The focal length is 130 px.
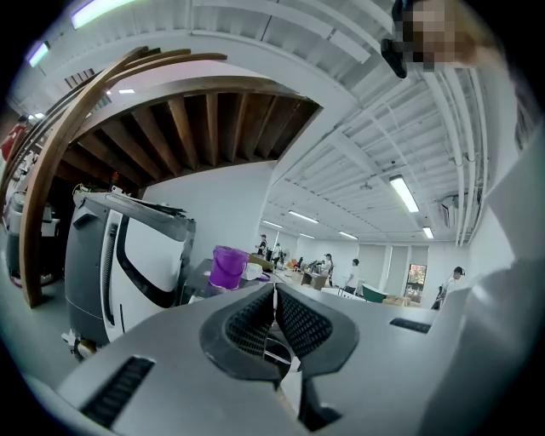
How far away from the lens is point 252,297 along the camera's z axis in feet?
0.270

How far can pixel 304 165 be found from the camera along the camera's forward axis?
222.0 cm

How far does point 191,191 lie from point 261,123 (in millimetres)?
1269

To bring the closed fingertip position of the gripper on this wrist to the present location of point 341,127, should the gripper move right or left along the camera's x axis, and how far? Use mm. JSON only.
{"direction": "right", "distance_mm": 714}

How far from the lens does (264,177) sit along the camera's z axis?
205.4 cm

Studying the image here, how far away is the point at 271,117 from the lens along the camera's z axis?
1.221 meters

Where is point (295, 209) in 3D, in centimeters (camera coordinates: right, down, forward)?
(90.0, -43.7, 450.5)

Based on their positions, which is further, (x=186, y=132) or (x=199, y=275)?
(x=186, y=132)

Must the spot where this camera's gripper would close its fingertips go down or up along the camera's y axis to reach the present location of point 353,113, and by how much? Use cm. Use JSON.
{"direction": "up", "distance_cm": 103.7}

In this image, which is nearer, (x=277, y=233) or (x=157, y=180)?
(x=157, y=180)

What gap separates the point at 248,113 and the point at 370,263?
20.799ft

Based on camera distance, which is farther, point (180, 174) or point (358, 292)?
point (358, 292)

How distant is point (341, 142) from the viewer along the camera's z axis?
1314 mm

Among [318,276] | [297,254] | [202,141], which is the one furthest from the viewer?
[297,254]

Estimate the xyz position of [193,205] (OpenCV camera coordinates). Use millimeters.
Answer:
(-1070, -219, 1625)

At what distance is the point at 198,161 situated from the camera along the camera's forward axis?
63.16 inches

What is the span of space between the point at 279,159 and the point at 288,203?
229.5 centimetres

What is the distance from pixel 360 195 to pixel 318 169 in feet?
3.978

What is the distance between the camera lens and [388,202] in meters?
2.278

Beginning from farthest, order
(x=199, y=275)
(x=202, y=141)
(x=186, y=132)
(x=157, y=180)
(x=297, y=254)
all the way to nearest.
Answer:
(x=297, y=254), (x=157, y=180), (x=202, y=141), (x=186, y=132), (x=199, y=275)

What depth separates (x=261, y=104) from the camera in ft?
3.080

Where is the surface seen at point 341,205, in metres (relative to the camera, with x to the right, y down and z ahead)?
(1.959, -0.437, 3.296)

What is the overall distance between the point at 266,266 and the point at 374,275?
207.02 inches

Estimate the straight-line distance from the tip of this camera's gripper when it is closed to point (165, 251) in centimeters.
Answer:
66.3

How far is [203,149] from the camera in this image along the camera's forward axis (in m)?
1.338

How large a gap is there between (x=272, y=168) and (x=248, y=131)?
0.854 metres

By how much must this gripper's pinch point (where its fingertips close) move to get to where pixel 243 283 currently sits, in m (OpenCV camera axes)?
(-0.155, 0.277, 0.528)
